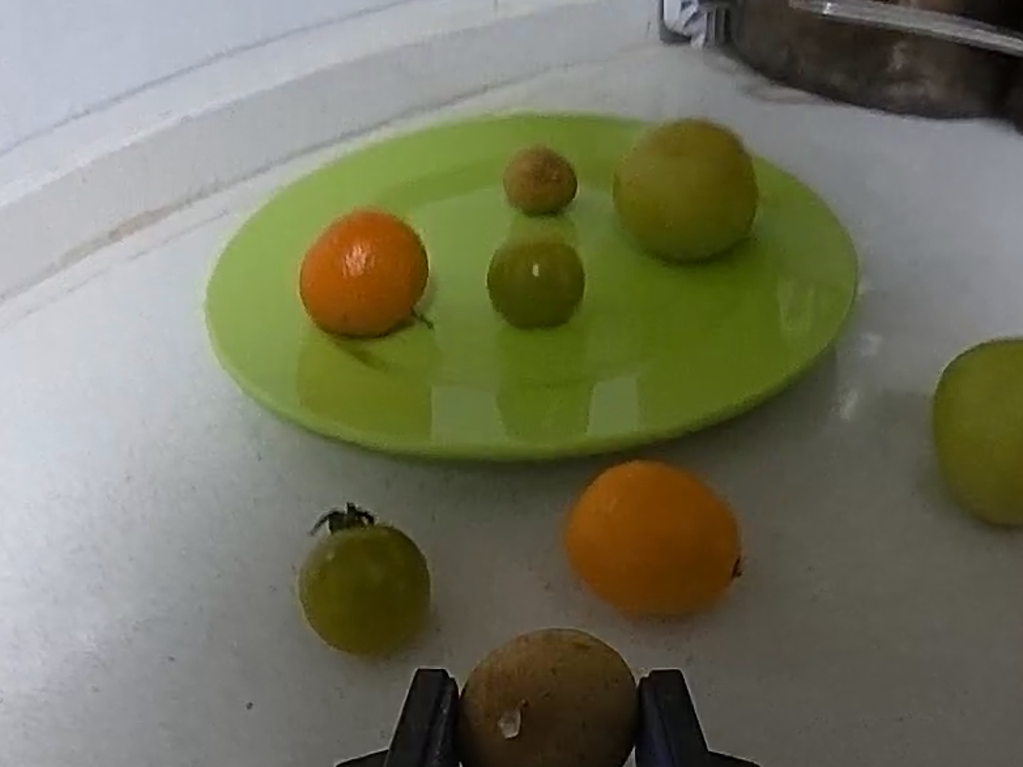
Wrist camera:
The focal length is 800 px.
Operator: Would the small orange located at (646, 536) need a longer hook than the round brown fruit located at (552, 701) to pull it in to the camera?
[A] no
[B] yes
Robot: B
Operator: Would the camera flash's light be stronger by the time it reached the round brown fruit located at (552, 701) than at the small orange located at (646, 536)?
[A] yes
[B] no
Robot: A
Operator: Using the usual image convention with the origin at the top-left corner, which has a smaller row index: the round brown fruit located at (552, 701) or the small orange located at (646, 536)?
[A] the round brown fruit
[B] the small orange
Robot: B
